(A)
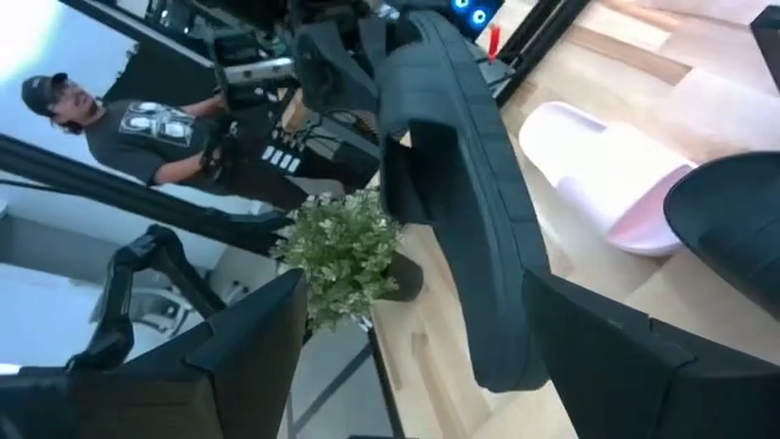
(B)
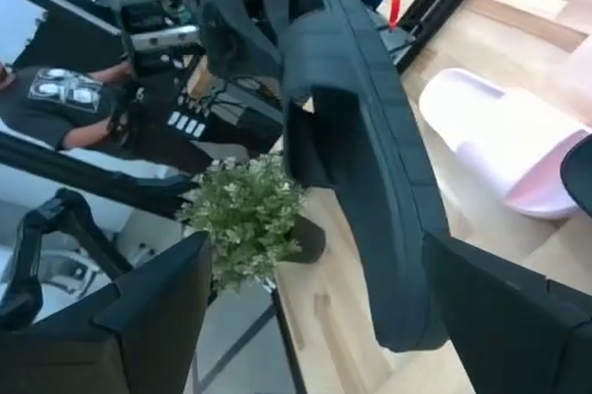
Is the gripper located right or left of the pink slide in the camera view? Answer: Left.
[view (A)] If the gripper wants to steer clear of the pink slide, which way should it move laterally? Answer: Left.
